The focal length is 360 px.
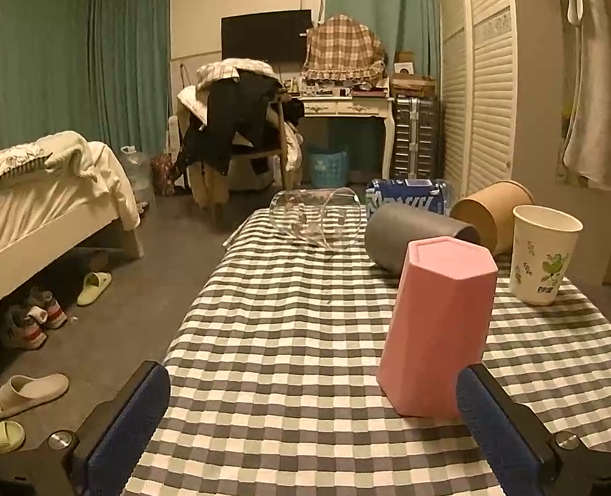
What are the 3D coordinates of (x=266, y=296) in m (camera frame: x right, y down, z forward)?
(-0.036, 0.045, 0.325)

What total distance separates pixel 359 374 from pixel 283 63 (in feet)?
9.124

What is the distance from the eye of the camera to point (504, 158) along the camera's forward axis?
1302 mm

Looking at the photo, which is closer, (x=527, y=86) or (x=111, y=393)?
(x=111, y=393)

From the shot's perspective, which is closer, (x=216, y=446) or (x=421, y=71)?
(x=216, y=446)

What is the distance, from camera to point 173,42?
2.662m

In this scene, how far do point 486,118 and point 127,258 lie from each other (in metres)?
1.937

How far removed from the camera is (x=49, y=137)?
114.0 centimetres

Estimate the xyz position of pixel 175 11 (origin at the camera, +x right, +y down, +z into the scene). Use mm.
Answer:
(-1176, -2147, 2534)

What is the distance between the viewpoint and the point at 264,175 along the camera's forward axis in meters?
2.506

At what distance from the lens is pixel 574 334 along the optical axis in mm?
238

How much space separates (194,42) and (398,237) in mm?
3105

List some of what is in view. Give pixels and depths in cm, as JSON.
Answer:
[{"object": "checked table", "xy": [301, 447], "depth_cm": 17.4}, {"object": "pink cup", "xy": [437, 325], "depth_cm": 16.8}]

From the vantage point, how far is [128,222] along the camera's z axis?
1.504m

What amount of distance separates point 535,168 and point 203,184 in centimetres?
173.1

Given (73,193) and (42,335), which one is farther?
(73,193)

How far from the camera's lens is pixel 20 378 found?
0.754 meters

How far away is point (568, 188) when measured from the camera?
1112mm
